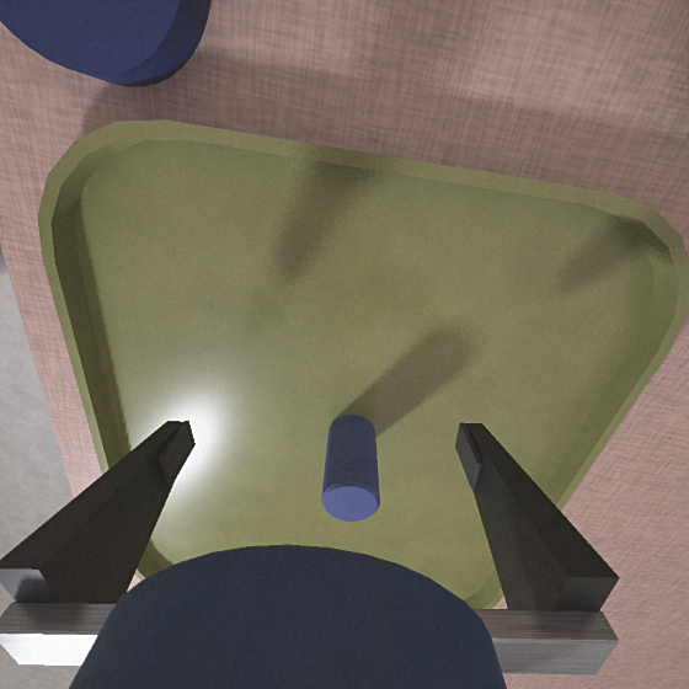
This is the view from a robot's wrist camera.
From the camera, how far is the tray at x=347, y=325? Answer in metres. Answer in JSON. -> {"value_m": 0.160}
From the camera, how far is the cylinder at x=351, y=470? Answer in metres. Answer in JSON. -> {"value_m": 0.149}
From the camera, how far is the surface at x=35, y=94? Answer in metres. Answer in JSON. -> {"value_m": 0.124}
From the camera, how far is the surface at x=393, y=293? Answer in metres. Answer in JSON. -> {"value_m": 0.152}
From the camera, how far is the surface at x=550, y=455? Answer in metres. Answer in JSON. -> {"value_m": 0.194}
From the camera, how far is the surface at x=647, y=448? Answer in metres. Answer in JSON. -> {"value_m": 0.193}
